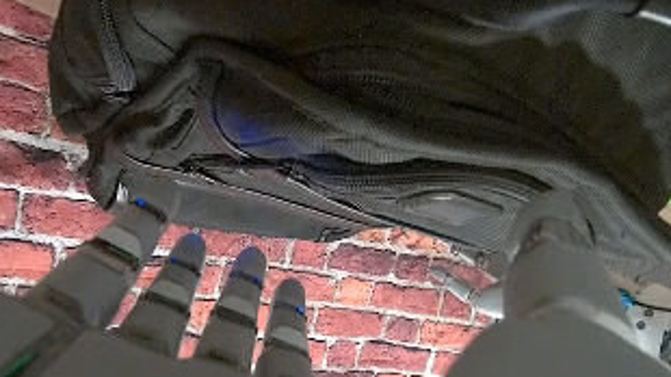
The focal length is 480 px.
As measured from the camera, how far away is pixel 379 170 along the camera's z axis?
209 mm

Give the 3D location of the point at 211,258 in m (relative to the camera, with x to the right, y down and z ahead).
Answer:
(-0.236, 0.124, 0.875)

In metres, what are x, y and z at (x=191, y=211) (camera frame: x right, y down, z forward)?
(-0.138, 0.021, 0.446)

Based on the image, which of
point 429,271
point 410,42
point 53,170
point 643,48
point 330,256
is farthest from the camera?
point 429,271

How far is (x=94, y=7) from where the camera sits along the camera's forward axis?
9.69 inches

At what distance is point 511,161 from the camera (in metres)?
0.193

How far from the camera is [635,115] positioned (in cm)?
22.8

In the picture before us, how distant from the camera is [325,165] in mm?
209

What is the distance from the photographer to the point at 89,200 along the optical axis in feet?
2.441

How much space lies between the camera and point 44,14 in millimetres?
705

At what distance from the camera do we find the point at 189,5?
19.9 centimetres

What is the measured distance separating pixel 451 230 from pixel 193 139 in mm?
167

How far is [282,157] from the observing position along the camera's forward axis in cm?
21.5

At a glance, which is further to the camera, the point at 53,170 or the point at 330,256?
the point at 330,256

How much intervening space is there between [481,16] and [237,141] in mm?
108

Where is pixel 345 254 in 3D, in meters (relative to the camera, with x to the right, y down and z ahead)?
(0.017, 0.137, 1.055)

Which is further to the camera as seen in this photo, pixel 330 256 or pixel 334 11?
pixel 330 256

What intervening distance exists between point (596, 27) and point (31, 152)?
2.391 ft

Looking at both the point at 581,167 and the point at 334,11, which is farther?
the point at 581,167

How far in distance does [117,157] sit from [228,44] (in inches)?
7.05

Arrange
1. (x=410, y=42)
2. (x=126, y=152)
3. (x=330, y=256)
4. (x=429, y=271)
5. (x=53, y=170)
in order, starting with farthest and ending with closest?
(x=429, y=271)
(x=330, y=256)
(x=53, y=170)
(x=126, y=152)
(x=410, y=42)

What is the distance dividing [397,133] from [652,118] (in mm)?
135

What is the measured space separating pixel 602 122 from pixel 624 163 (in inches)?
1.24
